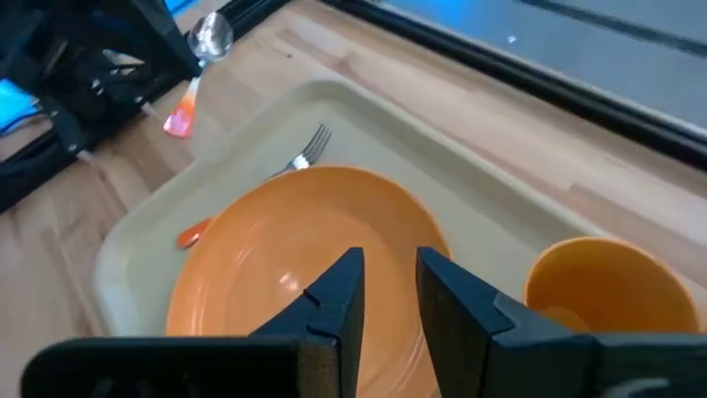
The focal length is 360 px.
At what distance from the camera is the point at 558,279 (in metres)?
0.235

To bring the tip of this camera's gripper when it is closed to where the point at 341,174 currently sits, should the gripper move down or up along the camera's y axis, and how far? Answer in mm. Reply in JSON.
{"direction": "up", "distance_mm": 44}

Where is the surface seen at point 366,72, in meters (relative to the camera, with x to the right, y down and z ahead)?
(0.008, -0.168, 0.471)

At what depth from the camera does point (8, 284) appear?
0.418 metres

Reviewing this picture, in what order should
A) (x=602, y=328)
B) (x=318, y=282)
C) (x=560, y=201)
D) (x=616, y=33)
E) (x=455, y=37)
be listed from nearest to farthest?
(x=318, y=282), (x=602, y=328), (x=560, y=201), (x=455, y=37), (x=616, y=33)

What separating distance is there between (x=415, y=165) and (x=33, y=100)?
0.673m

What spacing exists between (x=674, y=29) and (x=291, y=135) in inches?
75.71

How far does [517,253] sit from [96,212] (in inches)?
19.19

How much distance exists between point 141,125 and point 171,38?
1.016 ft

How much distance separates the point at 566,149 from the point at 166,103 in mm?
534

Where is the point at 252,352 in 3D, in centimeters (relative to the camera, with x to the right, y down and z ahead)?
(-1.0, 1.5, 3.4)

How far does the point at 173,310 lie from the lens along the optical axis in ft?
1.025

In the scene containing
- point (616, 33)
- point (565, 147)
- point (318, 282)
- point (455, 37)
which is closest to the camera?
point (318, 282)

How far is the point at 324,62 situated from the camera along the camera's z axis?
50.0 centimetres

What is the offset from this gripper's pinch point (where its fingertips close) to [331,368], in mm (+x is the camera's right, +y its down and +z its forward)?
(-14, 5, -60)

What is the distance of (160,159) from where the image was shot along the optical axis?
1.546 ft

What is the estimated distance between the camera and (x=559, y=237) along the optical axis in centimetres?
29.8

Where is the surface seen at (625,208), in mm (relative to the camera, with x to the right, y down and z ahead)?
(230, 7, 307)

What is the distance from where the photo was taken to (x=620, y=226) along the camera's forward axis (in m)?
0.301

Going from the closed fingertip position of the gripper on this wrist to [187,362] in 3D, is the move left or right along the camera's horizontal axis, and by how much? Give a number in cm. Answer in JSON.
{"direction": "left", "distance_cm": 2.7}

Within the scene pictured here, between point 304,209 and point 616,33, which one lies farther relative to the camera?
point 616,33

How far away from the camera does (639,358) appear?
3.5 cm

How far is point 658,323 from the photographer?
19.2cm

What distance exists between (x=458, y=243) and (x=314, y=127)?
0.223 m

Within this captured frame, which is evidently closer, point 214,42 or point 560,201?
point 214,42

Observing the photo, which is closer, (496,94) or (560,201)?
(560,201)

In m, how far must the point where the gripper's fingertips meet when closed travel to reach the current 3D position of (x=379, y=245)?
0.225
